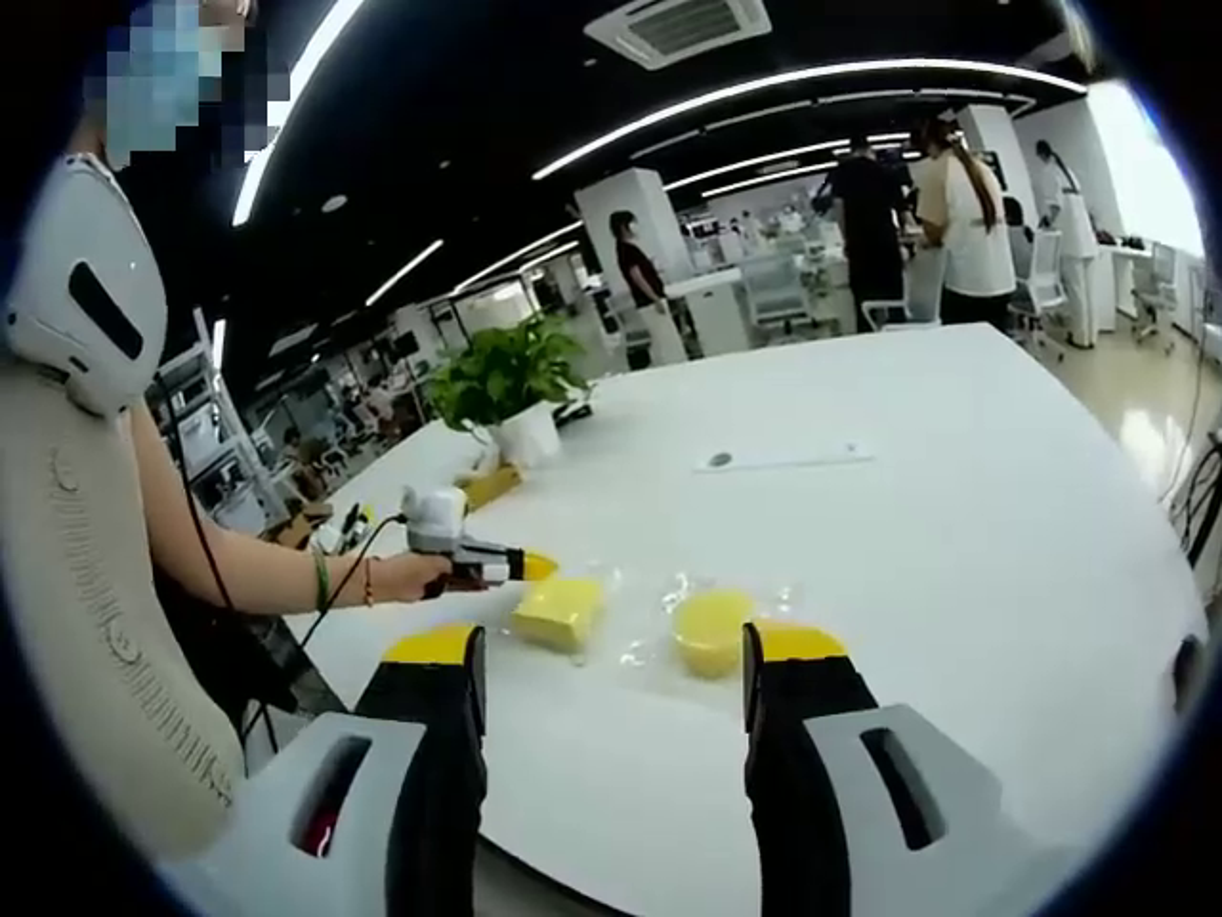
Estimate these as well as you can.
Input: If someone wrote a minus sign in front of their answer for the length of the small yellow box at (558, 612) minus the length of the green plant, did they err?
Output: No
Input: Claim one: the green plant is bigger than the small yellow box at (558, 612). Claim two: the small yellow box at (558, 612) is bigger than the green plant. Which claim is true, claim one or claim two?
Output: Claim one
